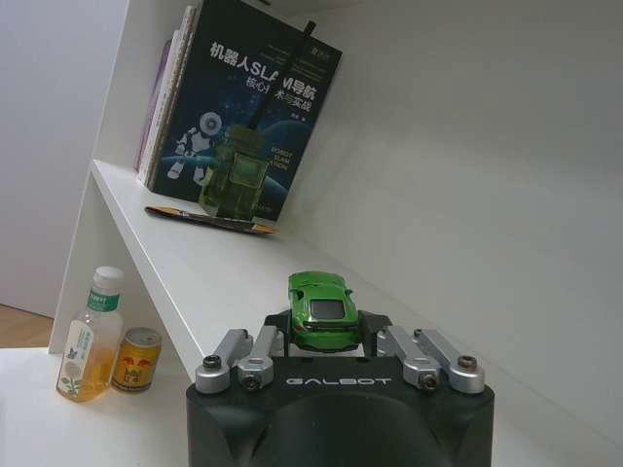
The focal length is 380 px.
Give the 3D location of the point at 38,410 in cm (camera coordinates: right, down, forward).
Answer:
(-37.7, 24.4, 53.3)

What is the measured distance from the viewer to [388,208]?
419 mm

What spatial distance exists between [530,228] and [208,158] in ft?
1.259

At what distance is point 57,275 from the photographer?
191.4 cm

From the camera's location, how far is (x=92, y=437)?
20.51 inches

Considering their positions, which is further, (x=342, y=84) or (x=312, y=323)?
(x=342, y=84)

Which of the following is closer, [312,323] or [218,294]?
[312,323]

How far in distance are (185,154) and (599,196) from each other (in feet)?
1.428

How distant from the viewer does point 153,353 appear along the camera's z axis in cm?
61.8

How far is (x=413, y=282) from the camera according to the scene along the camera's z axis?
14.90 inches

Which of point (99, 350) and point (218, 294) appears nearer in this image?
point (218, 294)

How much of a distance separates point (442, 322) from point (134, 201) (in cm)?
34.4

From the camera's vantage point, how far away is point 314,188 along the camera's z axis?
527mm

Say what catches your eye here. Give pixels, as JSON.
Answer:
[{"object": "green toy car", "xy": [323, 309]}]

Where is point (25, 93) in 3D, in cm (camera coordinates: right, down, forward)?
(-122.1, -62.1, 164.6)

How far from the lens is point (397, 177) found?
41.6cm

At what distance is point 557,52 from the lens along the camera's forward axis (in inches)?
11.97

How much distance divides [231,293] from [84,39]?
1894 millimetres
